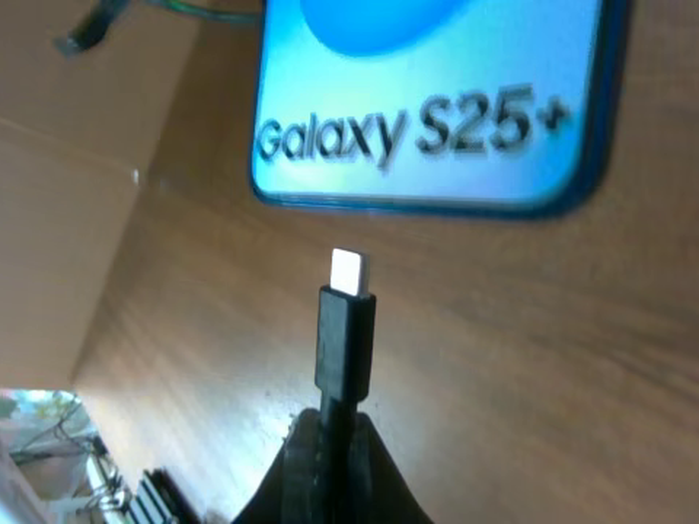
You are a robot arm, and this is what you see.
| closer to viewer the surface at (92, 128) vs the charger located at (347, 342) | The charger located at (347, 342) |
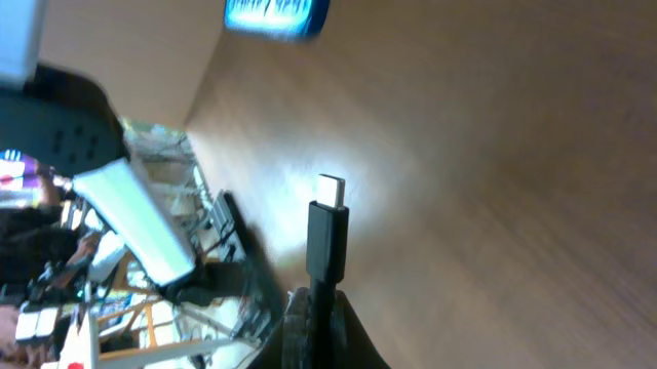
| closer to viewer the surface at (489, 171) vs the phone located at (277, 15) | The phone located at (277, 15) |
